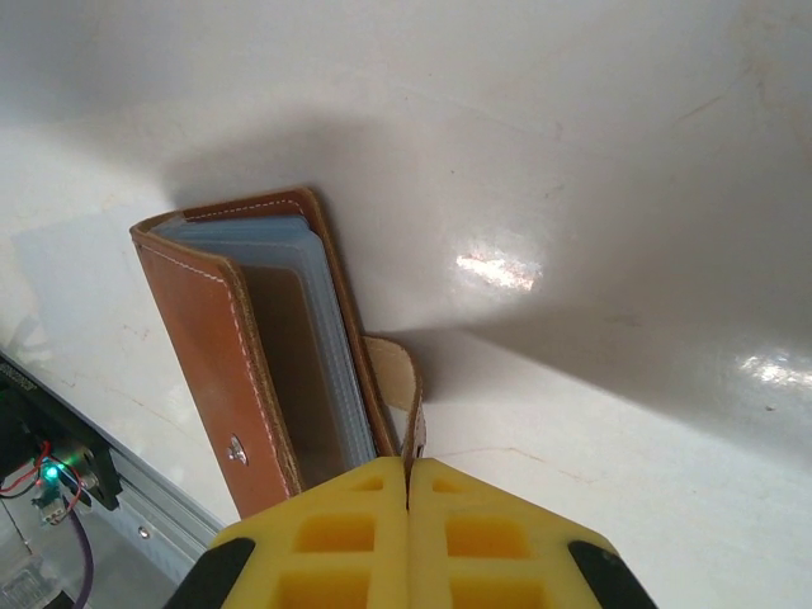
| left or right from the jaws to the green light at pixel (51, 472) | left |
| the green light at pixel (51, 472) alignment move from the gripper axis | 27.6 centimetres left / 21.5 centimetres down |
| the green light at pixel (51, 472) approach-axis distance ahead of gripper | 21.1 centimetres |
